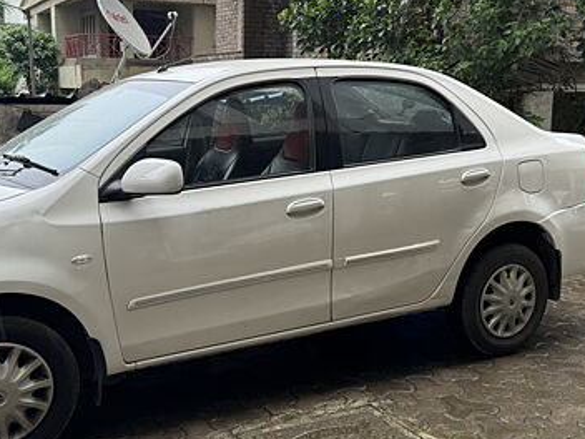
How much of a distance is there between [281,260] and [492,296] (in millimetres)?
1425

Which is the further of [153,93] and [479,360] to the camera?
[479,360]

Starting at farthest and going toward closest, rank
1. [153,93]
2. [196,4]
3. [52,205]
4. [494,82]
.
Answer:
[196,4] → [494,82] → [153,93] → [52,205]

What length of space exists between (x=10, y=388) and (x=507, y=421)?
224cm

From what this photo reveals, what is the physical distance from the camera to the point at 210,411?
146 inches

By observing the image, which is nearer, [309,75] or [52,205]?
[52,205]

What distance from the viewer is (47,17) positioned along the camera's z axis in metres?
31.4

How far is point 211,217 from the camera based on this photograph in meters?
3.36

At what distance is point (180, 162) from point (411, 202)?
1.23 m

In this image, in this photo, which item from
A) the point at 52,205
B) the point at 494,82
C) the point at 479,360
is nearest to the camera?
the point at 52,205

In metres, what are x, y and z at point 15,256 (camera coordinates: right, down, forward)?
(-1.11, 0.15, 3.00)

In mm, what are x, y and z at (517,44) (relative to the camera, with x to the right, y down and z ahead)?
(2181, -1704, 7459)

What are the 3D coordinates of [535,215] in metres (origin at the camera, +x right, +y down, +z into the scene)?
(1.36, -0.02, 4.33)

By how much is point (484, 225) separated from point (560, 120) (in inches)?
253

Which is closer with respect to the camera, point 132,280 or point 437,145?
point 132,280

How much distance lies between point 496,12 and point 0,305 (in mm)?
6069

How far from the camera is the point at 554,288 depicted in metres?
4.56

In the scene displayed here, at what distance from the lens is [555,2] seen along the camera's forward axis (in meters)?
8.26

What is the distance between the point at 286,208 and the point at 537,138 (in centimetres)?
173

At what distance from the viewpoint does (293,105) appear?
3.74 m

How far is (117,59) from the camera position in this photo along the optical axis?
972 inches

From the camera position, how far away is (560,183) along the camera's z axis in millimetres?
4428

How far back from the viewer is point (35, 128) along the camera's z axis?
3.99m
